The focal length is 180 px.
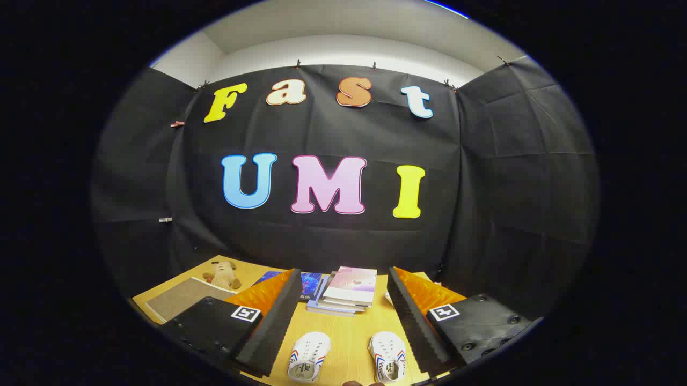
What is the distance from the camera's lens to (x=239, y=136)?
81.5 centimetres

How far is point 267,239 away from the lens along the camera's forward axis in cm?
84.6

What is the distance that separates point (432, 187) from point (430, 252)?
0.422 meters

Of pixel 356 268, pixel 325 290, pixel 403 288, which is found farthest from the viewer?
pixel 356 268

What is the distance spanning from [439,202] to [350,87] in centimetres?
92.1

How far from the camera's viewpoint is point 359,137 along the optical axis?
845 millimetres

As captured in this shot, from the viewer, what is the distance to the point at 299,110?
0.817 meters

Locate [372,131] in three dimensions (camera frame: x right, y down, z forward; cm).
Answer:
(12.9, -41.4, 85.2)

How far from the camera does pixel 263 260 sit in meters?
0.852

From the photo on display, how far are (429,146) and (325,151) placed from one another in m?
0.575

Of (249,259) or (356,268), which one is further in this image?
(249,259)

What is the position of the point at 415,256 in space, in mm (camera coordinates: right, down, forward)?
(373, 361, 885)

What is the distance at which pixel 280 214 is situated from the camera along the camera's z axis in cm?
84.1

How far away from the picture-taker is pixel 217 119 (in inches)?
31.56

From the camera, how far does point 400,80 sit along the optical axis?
857mm

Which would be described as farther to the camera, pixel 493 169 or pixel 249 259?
pixel 249 259

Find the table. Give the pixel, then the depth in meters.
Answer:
(348,332), 0.379 meters
